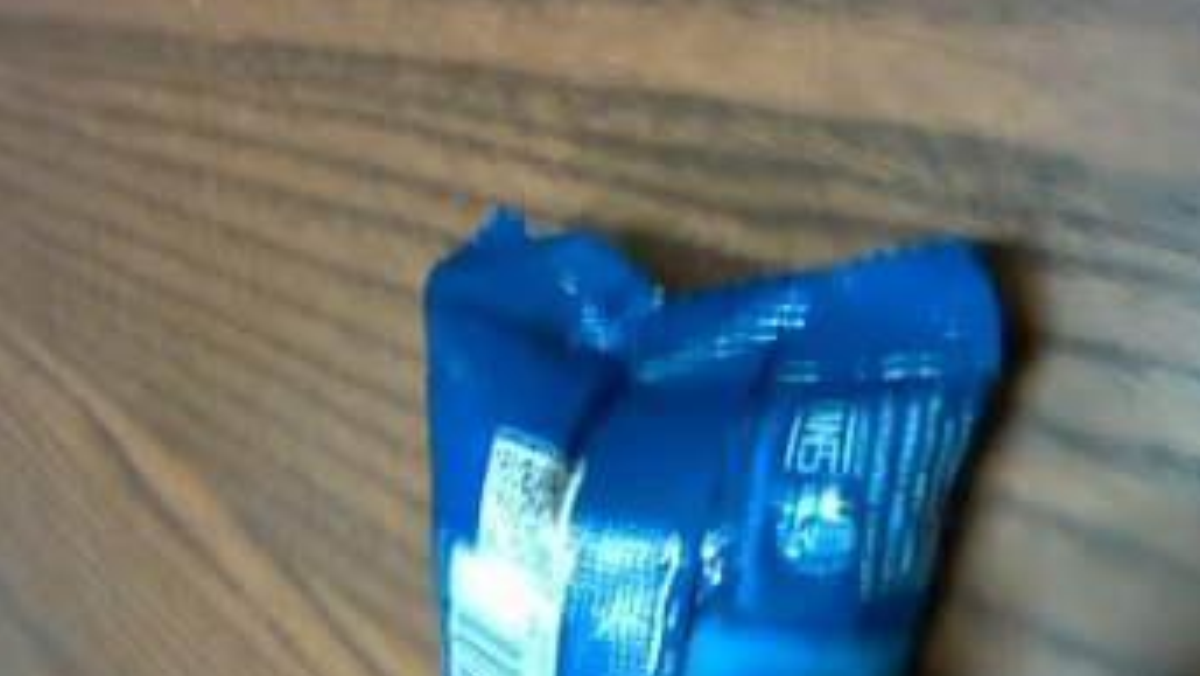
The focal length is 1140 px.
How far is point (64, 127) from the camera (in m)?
0.22
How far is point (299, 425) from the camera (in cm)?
18.2
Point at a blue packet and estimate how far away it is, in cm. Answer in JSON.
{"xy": [701, 446], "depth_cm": 9.9}
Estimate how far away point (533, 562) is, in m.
0.10
